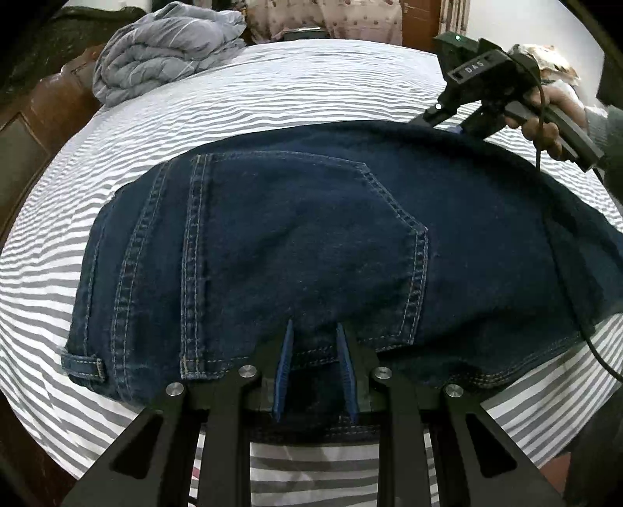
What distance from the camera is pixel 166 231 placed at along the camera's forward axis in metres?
0.12

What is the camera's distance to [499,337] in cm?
11.4

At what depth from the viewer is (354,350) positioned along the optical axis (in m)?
0.09

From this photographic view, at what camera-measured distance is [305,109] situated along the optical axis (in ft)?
0.90

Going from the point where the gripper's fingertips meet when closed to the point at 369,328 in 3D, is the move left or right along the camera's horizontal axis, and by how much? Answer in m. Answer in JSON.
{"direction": "right", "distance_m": 0.029}

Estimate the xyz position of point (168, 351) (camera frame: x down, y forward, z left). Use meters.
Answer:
(0.043, 0.100, 0.072)

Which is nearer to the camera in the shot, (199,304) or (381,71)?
(199,304)

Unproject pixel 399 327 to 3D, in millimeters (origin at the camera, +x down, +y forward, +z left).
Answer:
(33, 118, -46)

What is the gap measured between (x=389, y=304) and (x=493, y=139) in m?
0.34

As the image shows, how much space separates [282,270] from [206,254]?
0.136 feet

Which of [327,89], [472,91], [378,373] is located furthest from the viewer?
[327,89]

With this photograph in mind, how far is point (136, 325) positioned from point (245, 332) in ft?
0.20

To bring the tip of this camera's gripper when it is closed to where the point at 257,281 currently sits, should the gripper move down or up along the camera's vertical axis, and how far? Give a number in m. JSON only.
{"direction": "up", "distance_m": 0.026}

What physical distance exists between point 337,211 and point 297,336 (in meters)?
0.08

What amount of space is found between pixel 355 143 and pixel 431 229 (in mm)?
94

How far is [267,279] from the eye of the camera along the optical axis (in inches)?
4.81

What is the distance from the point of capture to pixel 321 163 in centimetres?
15.8

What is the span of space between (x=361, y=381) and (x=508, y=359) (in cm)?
11.3

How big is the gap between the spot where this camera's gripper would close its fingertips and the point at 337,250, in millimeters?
45

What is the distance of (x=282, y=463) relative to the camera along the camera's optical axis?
97 millimetres

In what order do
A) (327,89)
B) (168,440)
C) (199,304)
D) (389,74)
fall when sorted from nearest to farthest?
1. (168,440)
2. (199,304)
3. (327,89)
4. (389,74)

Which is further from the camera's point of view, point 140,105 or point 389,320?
point 140,105

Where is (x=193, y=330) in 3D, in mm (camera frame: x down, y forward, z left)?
(32, 105, 58)

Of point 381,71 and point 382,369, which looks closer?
point 382,369

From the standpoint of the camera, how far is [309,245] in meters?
0.13

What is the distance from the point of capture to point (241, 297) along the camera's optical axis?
11.7cm

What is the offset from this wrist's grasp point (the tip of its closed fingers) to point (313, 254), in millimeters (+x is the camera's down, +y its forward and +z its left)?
(-40, -1, -1)
